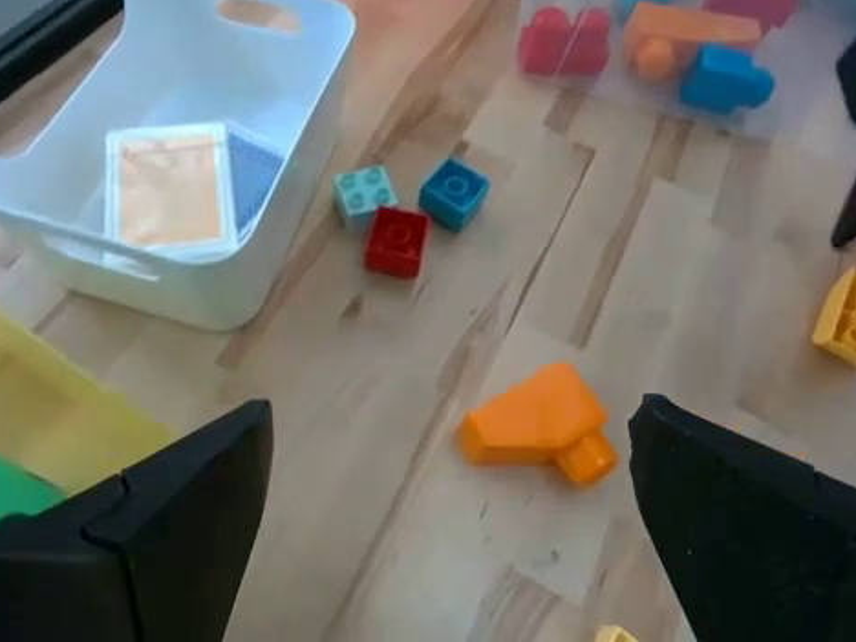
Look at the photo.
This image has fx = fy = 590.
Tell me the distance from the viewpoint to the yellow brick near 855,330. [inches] 13.4 inches
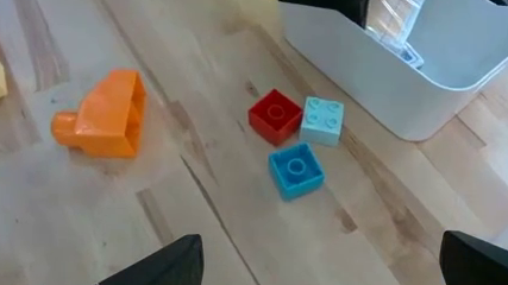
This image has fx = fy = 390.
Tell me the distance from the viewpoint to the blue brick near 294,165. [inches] 11.5 inches
